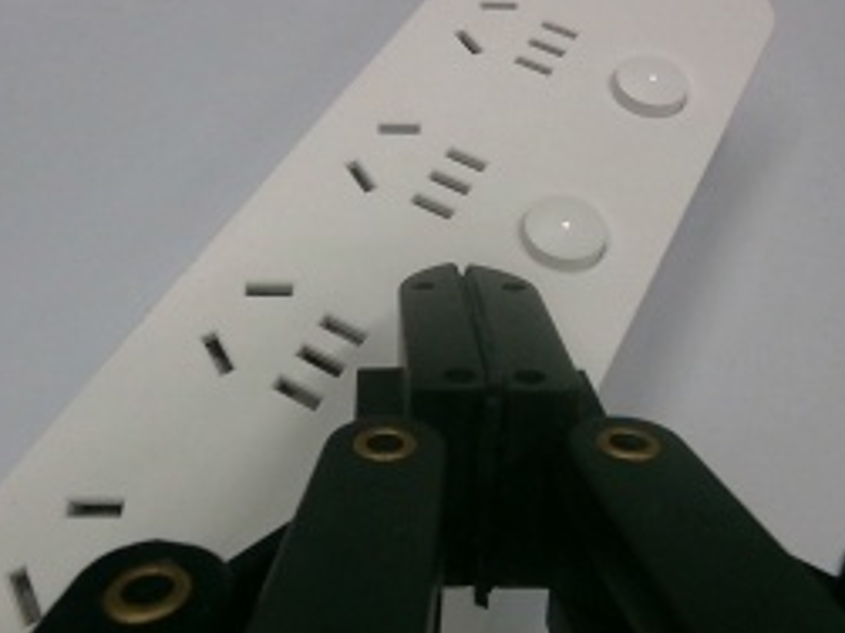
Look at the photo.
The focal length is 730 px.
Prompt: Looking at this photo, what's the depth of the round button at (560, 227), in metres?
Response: 0.127 metres

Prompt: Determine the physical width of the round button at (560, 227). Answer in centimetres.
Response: 1.5 centimetres

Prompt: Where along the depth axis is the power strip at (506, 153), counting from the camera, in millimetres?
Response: 137 millimetres

